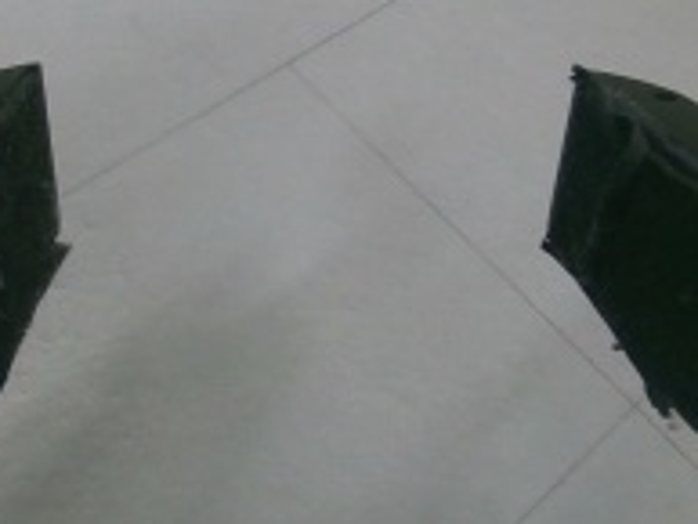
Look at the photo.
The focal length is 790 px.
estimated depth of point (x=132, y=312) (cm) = 13.1
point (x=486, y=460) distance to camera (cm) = 13.0
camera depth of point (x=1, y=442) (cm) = 11.8
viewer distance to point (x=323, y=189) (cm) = 14.8
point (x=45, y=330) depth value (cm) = 12.7
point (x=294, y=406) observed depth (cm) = 12.9
